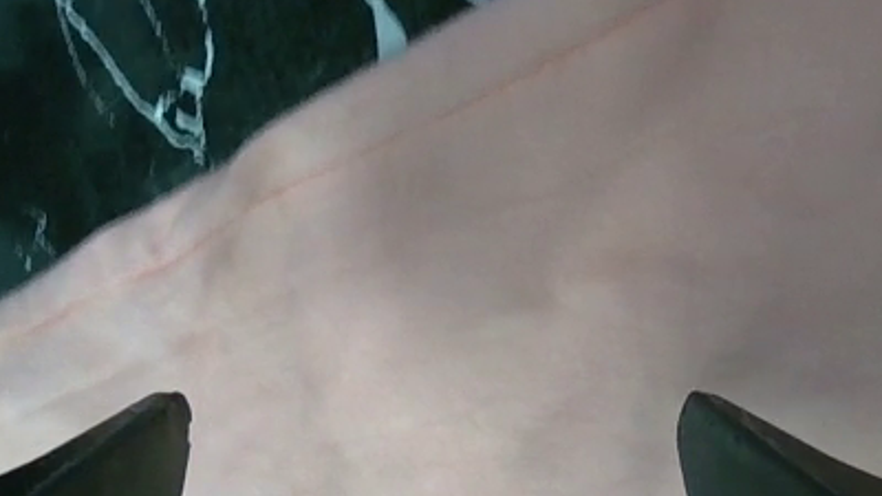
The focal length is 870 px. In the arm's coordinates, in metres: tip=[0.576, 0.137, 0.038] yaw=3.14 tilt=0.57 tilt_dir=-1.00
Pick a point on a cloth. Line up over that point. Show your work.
Cloth: pixel (788, 155)
Where the gripper would land: (471, 353)
Gap right in the picture ≈ 0.053 m
Gap up in the picture ≈ 0.043 m
Picture right, in the arm's axes = (cos(yaw), sin(yaw)) = (cos(3.14), sin(3.14)) = (-1.000, 0.002)
Picture up, in the arm's axes = (-sin(yaw), cos(yaw)) = (-0.002, -1.000)
Move = gap right × picture right + gap up × picture up = 0.053 × (-1.000, 0.002) + 0.043 × (-0.002, -1.000) = (-0.053, -0.043) m
Target = tip + move = (0.576, 0.137) + (-0.053, -0.043) = (0.523, 0.094) m
Distance to move = √((-0.053)² + (-0.043)²) = 0.068 m
Lined up before the move (within 0.02 m)? 0.068 ≥ 0.02, so no
